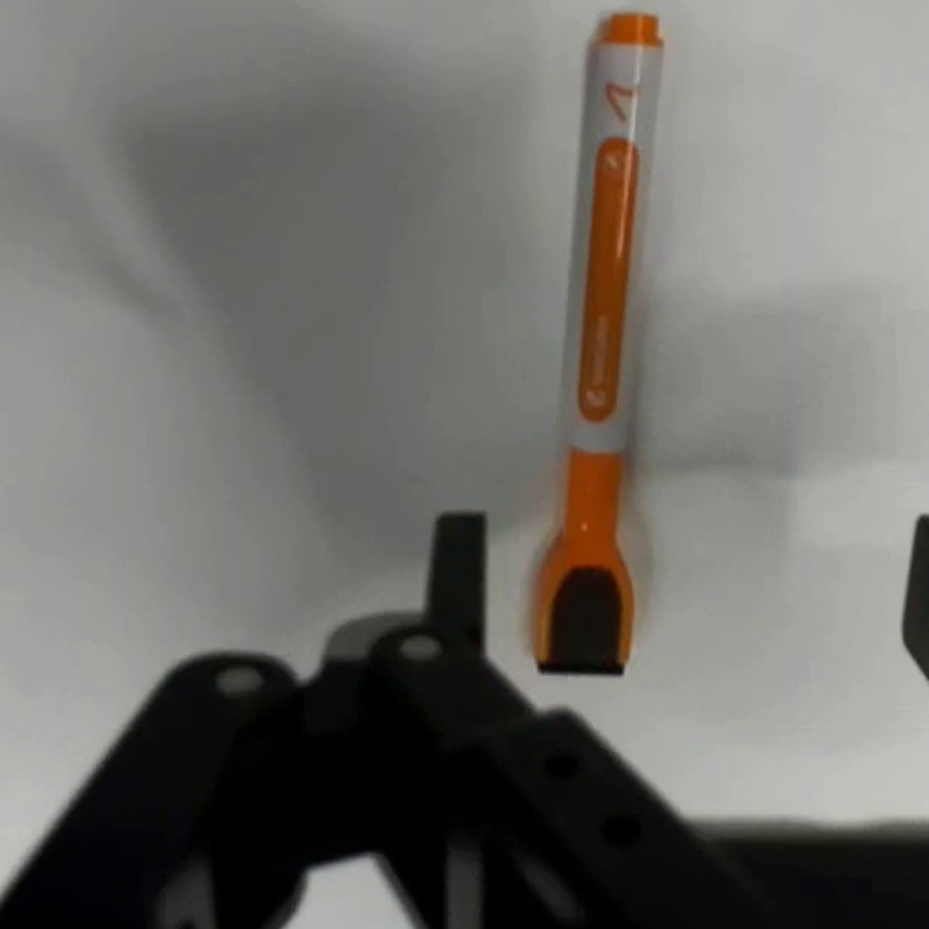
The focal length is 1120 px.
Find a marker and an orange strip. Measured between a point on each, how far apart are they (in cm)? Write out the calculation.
Marker: at (606, 265), depth ≈ 19.2 cm
Orange strip: at (602, 335), depth ≈ 19.6 cm
Difference across the image ≈ 1.2 cm
Depth difference = 19.6 − 19.2 = 0.4 cm
Distance = √(difference across the image² + depth difference²) = √(1.2² + 0.4²) = 1.3 cm
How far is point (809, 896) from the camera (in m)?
0.088
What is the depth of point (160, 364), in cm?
20.2
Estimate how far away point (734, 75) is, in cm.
19.3
